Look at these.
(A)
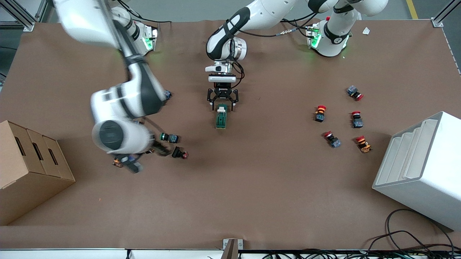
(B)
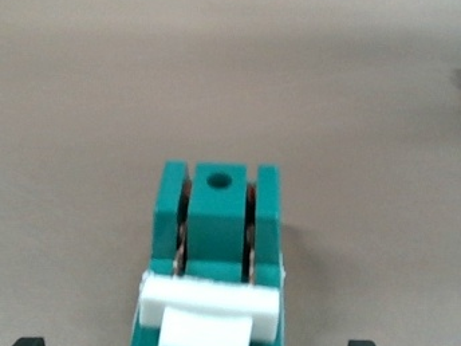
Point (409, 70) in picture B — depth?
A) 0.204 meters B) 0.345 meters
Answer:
B
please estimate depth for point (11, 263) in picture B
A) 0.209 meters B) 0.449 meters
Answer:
A
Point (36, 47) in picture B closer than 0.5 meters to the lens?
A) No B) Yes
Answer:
B
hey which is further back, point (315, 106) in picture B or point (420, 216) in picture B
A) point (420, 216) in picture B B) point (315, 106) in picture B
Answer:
B
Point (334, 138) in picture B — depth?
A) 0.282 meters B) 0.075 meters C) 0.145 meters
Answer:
A
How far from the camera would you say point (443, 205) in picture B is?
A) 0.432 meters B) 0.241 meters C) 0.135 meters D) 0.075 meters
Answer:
B
